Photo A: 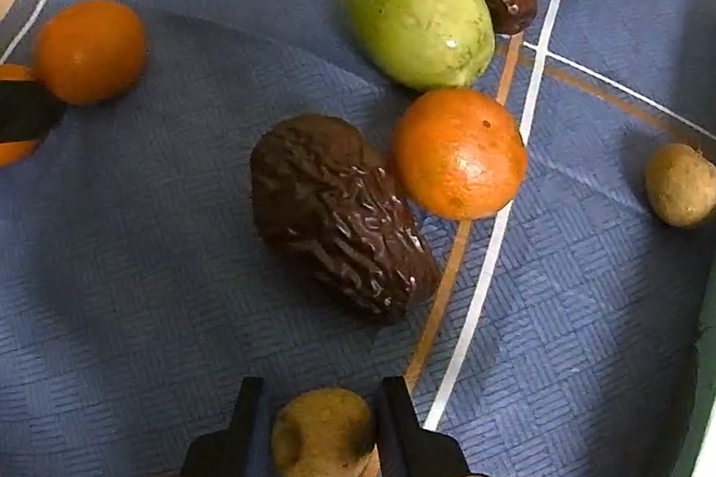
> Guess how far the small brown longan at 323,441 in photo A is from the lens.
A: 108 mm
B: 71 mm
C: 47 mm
A
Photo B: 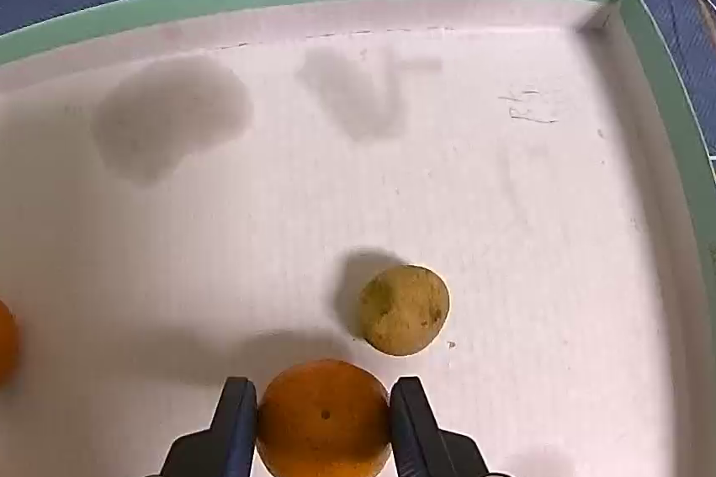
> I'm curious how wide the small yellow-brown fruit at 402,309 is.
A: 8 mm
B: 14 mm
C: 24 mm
C
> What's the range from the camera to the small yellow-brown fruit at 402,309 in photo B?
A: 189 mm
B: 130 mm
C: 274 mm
B
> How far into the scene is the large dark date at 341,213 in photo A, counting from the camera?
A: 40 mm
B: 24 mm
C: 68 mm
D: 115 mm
D
